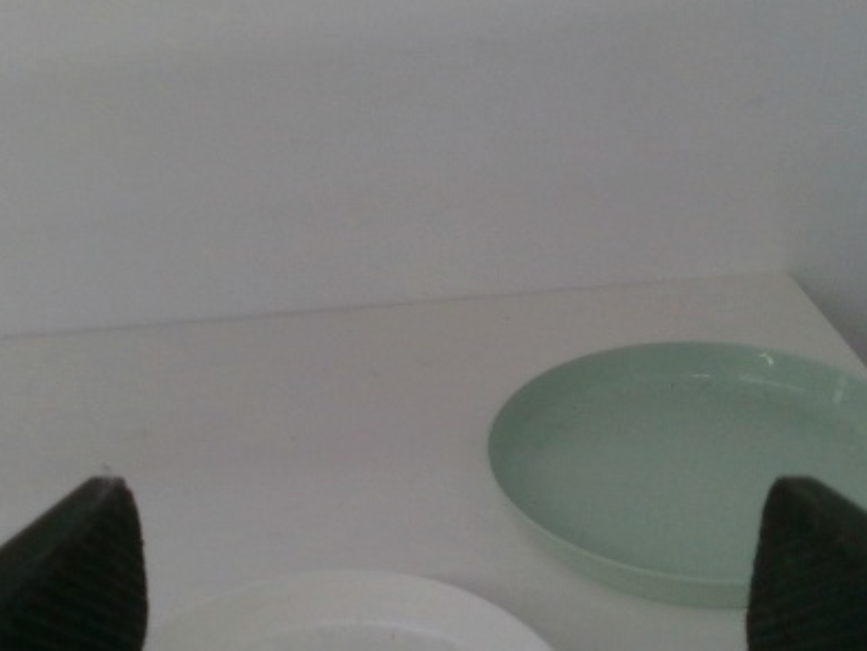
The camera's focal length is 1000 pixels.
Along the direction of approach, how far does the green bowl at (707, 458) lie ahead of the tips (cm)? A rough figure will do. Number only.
31
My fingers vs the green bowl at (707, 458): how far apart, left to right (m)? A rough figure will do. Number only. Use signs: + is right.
0.14
